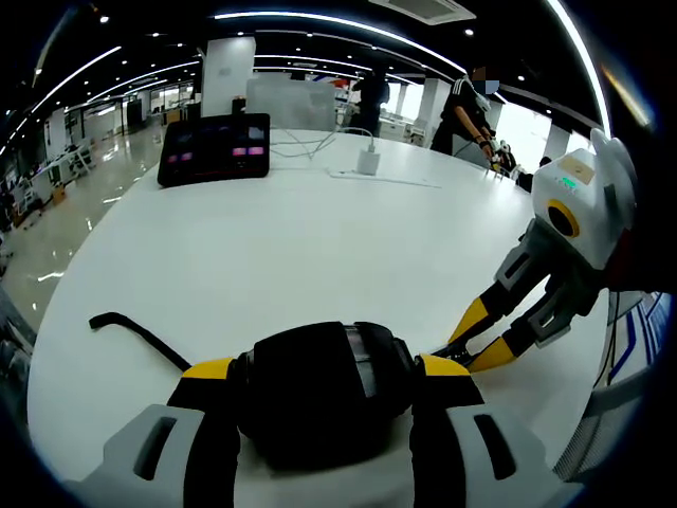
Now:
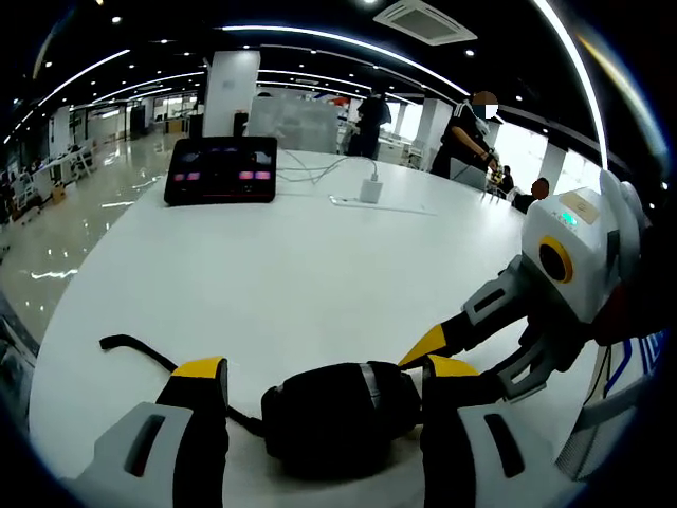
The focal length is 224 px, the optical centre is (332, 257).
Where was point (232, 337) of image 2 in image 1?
[217, 309]
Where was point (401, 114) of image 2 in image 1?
[402, 95]
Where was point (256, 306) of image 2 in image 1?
[244, 276]
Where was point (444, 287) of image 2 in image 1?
[448, 257]
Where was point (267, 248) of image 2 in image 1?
[259, 219]
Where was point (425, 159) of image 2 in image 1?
[428, 138]
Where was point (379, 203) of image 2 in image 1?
[377, 175]
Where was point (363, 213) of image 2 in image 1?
[362, 185]
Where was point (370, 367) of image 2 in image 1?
[357, 329]
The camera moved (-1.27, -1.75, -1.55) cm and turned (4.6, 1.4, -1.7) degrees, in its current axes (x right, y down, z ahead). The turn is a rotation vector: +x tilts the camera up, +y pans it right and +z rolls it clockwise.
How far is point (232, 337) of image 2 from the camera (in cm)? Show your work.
Same point in image 1: (217, 309)
Lens distortion: too large to triangulate
Depth: about 17.9 cm
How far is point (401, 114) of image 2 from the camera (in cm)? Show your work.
Same point in image 1: (402, 95)
Lens distortion: too large to triangulate
Depth: about 538.1 cm
